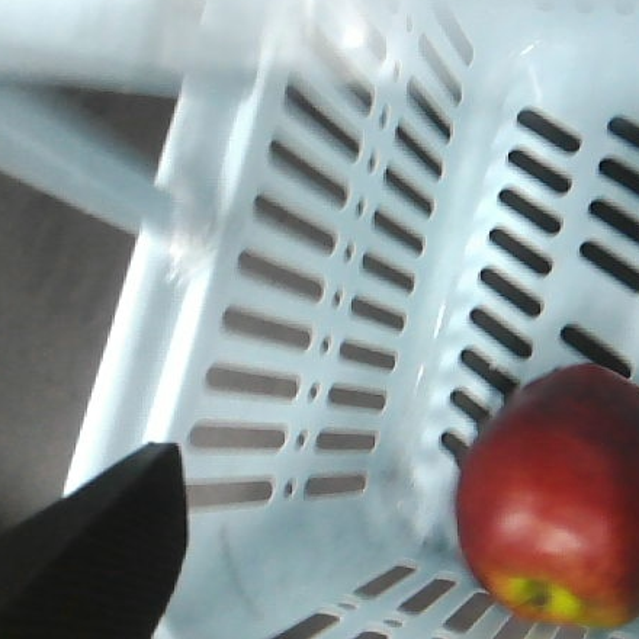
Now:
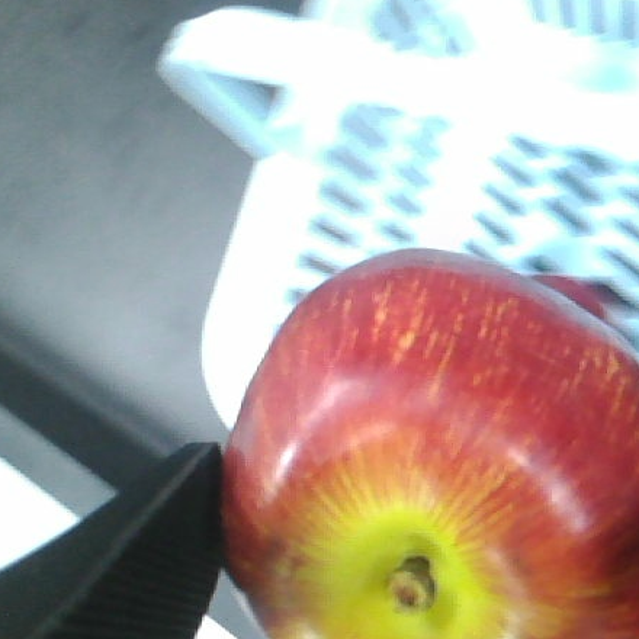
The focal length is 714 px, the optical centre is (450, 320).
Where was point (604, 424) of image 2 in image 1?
moved
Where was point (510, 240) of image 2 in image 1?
[537, 309]
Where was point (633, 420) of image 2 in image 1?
moved
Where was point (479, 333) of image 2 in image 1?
moved
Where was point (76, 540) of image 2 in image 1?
on the gripper
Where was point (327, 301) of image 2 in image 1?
moved
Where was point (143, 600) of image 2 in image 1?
on the gripper
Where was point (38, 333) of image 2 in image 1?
out of view
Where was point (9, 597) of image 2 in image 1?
on the gripper
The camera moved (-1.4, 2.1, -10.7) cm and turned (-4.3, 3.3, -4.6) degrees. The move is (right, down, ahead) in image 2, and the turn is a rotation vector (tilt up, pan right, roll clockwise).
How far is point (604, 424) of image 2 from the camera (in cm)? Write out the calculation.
Match in image 1: it moved, so can't triangulate
Depth: about 10.4 cm
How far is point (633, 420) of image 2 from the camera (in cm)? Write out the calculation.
Match in image 1: it moved, so can't triangulate
Depth: about 10.8 cm
